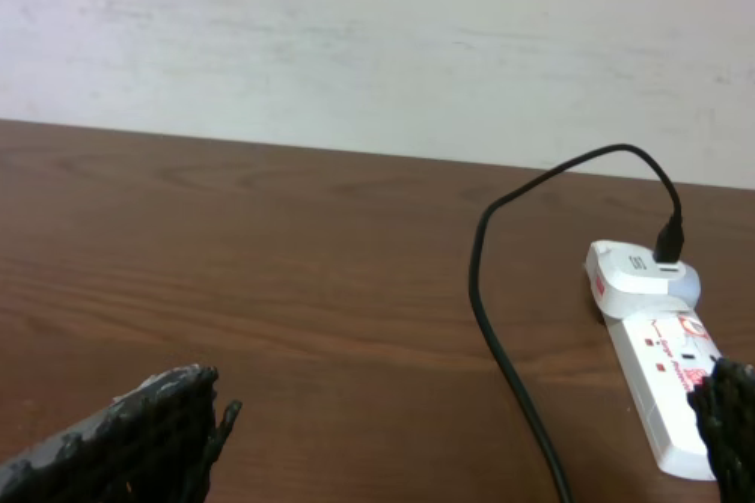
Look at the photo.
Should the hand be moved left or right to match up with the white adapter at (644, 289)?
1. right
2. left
1.
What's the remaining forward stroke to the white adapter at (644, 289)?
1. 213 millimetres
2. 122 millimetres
1.
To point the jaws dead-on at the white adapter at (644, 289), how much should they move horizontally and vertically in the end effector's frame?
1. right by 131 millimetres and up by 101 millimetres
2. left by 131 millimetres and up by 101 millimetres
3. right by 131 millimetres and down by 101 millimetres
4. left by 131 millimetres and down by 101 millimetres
3.
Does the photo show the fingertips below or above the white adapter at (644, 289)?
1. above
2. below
2.
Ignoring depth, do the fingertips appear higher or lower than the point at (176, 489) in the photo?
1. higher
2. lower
1.
